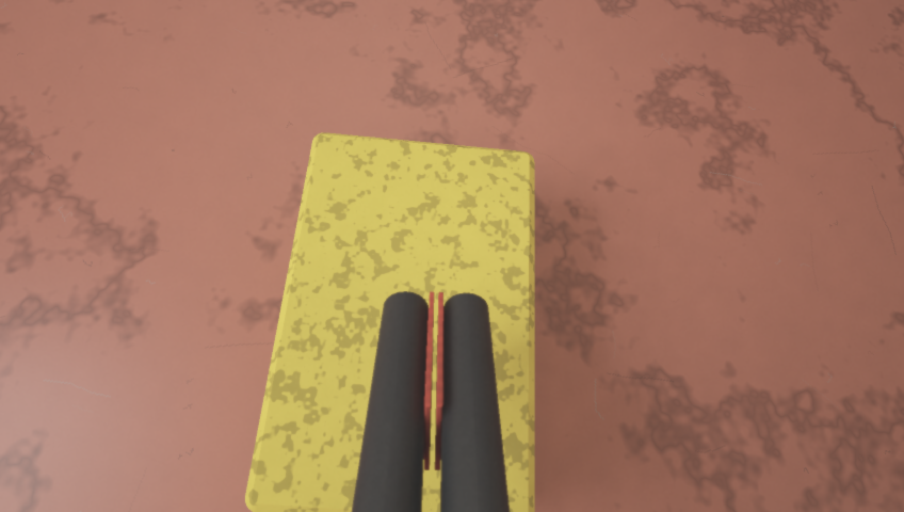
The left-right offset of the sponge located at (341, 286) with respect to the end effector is 1.0 inches to the left.
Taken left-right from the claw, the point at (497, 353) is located 0.6 inches to the right.
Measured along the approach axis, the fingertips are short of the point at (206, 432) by 0.6 inches.
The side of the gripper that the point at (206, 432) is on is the left.
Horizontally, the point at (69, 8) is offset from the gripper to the left.
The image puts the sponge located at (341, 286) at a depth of 5.5 inches.
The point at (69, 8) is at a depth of 8.3 inches.
